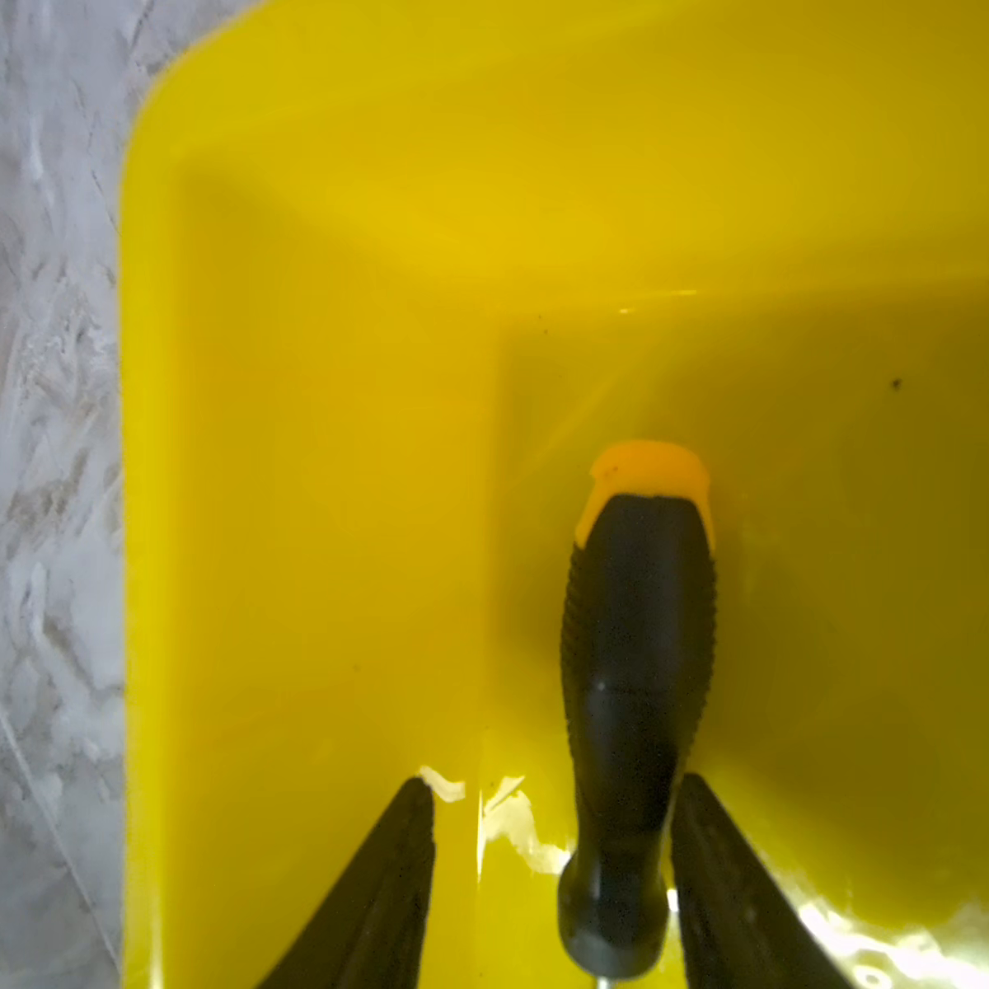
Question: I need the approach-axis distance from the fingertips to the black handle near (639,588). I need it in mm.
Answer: 10 millimetres ahead.

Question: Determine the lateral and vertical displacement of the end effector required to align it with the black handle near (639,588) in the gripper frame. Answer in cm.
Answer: Move 1.5 centimetres to the right and 3.5 centimetres up.

